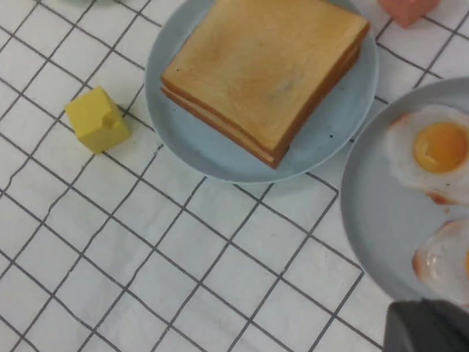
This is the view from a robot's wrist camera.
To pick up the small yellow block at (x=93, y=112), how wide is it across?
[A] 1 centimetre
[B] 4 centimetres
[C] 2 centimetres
B

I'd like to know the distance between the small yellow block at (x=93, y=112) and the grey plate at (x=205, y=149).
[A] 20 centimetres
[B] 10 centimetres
B

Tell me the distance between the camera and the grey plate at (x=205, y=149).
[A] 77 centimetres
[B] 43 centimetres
B

